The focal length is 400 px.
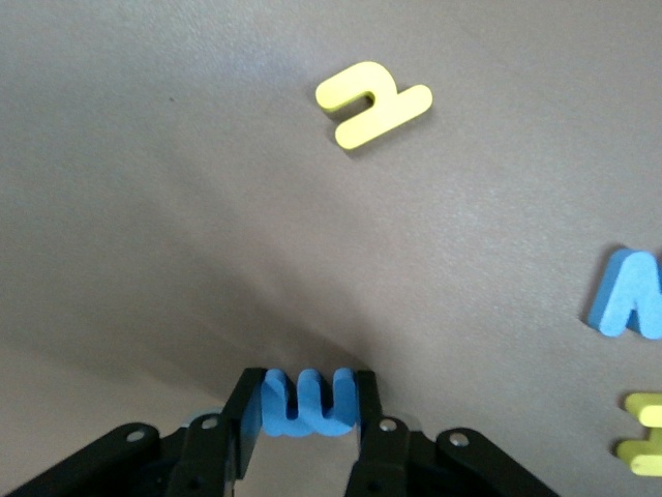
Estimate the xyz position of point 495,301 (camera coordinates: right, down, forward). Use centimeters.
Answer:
(6.0, 1.8, 14.8)

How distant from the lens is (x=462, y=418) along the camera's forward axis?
0.516ft

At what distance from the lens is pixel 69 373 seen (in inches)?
6.19

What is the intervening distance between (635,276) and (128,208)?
0.182 m

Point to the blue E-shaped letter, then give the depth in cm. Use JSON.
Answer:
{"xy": [307, 403], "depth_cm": 15.0}

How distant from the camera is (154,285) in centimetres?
15.0

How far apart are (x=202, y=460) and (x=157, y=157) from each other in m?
0.100

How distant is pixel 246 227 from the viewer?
14.5 cm

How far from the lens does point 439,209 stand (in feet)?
0.469

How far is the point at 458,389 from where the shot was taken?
0.509ft

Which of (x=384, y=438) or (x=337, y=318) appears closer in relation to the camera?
(x=384, y=438)

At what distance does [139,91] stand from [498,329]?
0.155 metres

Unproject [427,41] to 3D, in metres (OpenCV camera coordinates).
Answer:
(0.031, -0.070, 0.133)

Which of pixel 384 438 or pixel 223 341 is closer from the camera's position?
pixel 384 438

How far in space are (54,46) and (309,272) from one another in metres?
0.117

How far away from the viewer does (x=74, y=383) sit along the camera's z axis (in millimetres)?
158

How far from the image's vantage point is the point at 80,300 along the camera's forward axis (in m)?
0.152
